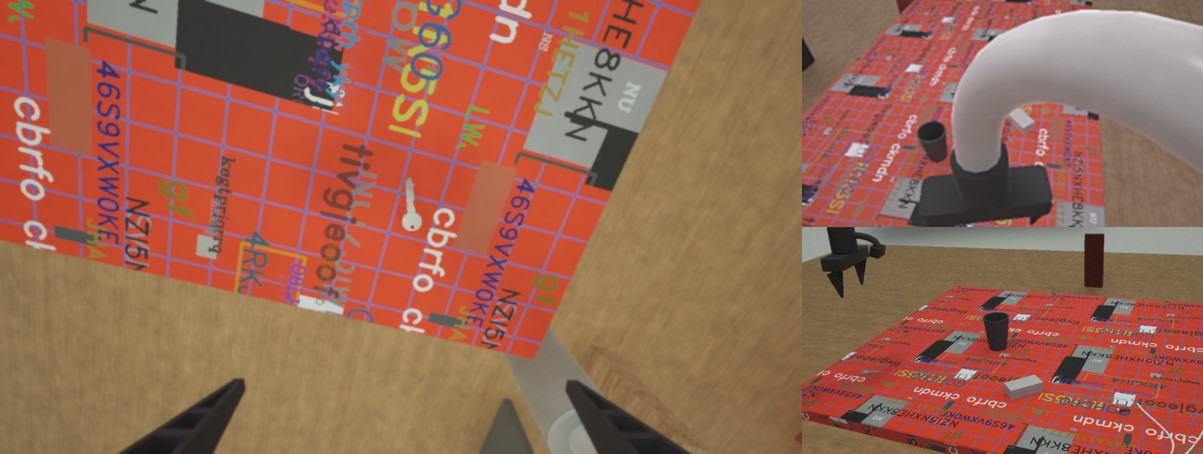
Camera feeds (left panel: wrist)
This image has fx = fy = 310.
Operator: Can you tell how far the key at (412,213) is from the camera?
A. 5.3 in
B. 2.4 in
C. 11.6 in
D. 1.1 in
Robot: C
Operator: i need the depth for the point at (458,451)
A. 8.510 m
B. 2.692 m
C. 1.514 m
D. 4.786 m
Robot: C
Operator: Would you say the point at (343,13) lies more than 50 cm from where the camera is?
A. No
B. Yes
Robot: A
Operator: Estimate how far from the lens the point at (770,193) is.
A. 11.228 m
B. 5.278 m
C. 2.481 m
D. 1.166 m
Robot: D
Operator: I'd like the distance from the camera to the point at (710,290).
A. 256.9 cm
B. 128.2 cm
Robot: B
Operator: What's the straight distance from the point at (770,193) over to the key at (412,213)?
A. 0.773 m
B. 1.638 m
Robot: B
